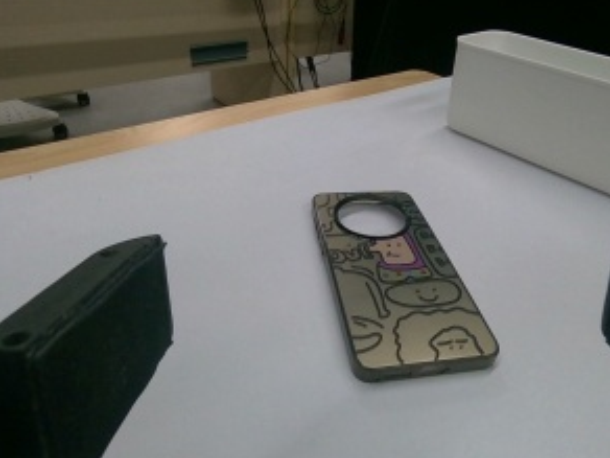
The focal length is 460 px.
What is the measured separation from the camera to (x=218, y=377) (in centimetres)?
22.3

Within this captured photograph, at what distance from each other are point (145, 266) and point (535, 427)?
20.2 cm

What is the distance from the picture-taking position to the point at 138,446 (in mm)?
195

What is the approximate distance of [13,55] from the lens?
1256 mm

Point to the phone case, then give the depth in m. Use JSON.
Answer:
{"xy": [400, 283], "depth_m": 0.266}

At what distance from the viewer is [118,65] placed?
1.42m

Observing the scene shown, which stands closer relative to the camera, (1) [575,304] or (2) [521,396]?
(2) [521,396]

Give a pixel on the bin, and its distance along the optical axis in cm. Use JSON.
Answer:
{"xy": [604, 139], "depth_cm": 36.4}

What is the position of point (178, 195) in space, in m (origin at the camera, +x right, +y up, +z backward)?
(-0.096, 0.026, -0.355)

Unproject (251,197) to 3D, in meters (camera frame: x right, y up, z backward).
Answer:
(-0.041, 0.024, -0.358)

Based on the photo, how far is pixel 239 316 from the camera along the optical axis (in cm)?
25.6

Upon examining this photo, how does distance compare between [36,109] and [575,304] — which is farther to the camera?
[36,109]

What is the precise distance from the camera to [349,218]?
340 mm

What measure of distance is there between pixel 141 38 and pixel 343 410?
1.47 m

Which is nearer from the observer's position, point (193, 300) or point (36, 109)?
point (193, 300)

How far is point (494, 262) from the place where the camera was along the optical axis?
30.2 cm

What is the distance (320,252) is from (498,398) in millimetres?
140

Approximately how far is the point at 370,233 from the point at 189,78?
2358 mm

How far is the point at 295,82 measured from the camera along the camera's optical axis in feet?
5.75
